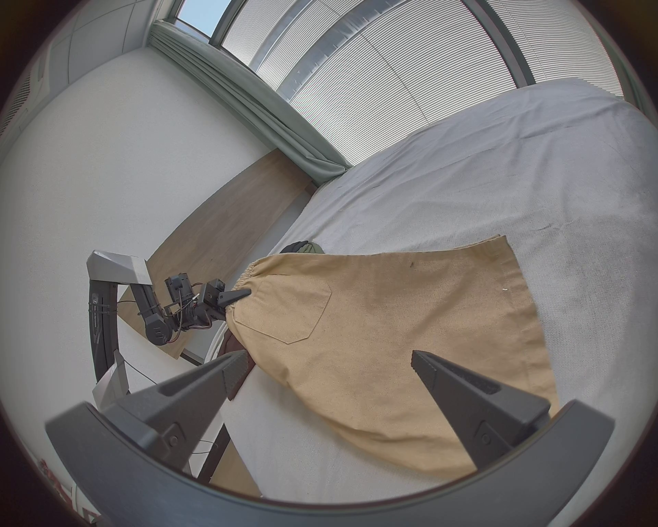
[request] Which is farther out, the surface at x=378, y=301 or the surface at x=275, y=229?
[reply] The surface at x=275, y=229.
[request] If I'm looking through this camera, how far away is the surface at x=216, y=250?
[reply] 858 mm.
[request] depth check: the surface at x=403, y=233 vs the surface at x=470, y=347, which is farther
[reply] The surface at x=403, y=233.
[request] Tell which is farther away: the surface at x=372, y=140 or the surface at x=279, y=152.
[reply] The surface at x=279, y=152.
